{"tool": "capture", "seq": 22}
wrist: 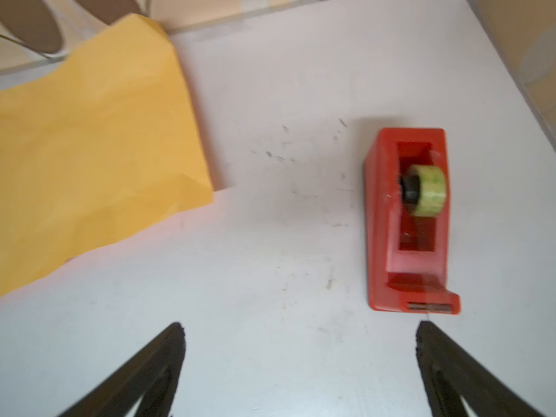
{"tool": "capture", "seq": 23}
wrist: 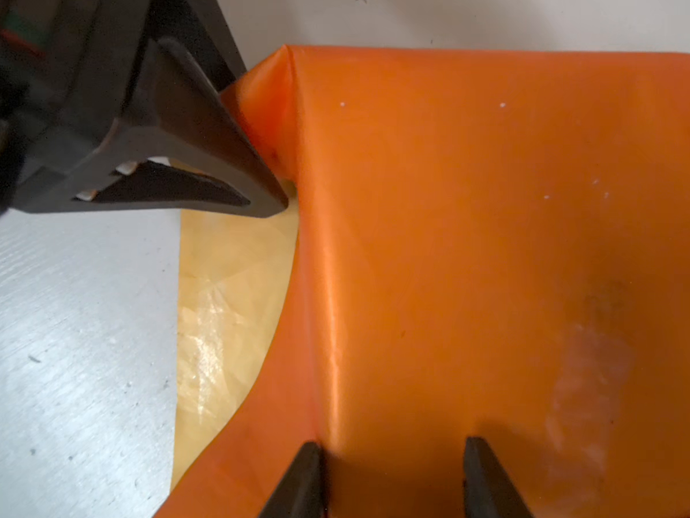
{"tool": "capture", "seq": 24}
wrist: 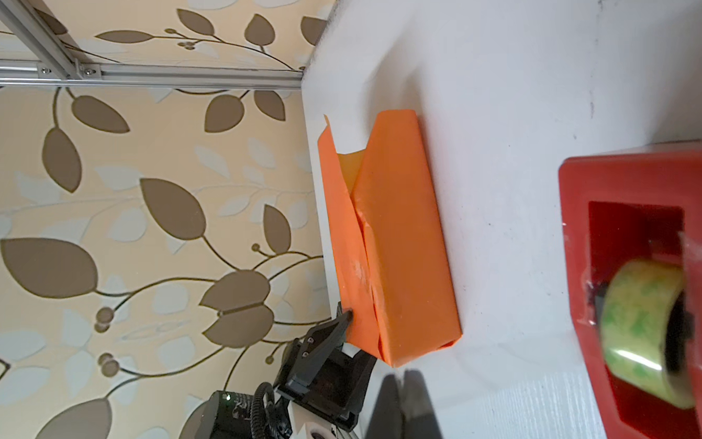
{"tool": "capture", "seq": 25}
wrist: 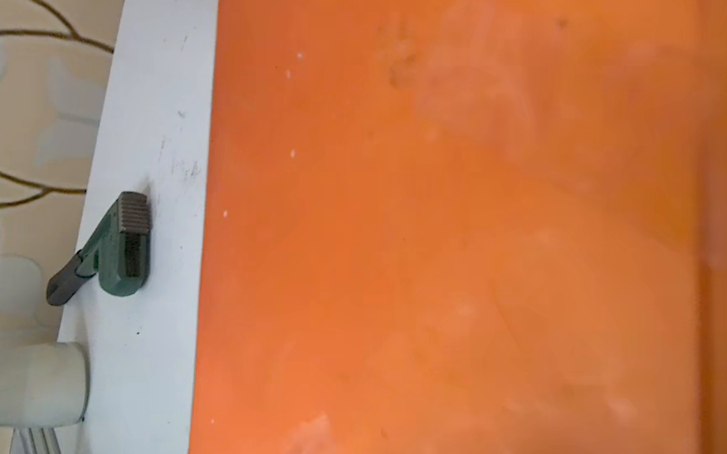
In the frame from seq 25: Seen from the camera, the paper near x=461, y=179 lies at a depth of 3.3 inches.
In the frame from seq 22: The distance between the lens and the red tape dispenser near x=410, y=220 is 7.8 inches.
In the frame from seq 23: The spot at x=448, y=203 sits 3.8 inches from the camera.
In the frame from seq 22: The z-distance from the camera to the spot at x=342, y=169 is 10.3 inches.
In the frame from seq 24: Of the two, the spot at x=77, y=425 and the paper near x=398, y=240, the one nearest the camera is the paper near x=398, y=240.
